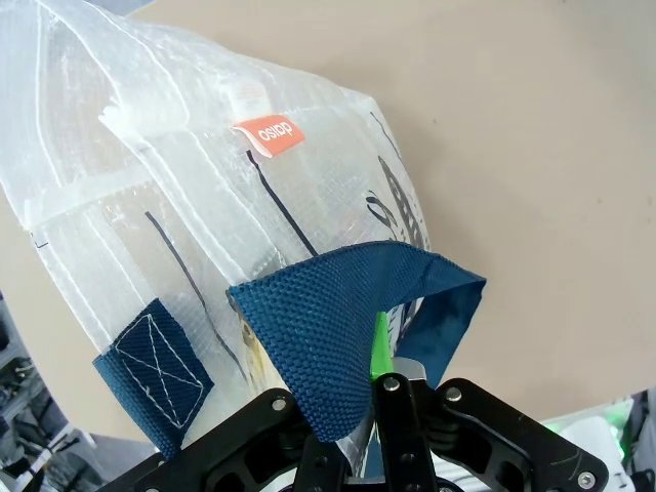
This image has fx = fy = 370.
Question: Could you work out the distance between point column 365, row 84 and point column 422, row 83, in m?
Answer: It's about 0.055 m.

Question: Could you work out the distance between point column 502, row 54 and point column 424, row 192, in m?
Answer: It's about 0.159 m.

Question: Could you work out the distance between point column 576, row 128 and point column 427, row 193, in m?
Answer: It's about 0.170 m.

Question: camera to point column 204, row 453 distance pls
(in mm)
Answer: It's about 86 mm away.

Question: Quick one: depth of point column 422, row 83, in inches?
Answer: Approximately 12.5 in.

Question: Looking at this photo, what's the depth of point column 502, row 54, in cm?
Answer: It's about 29.0 cm away.

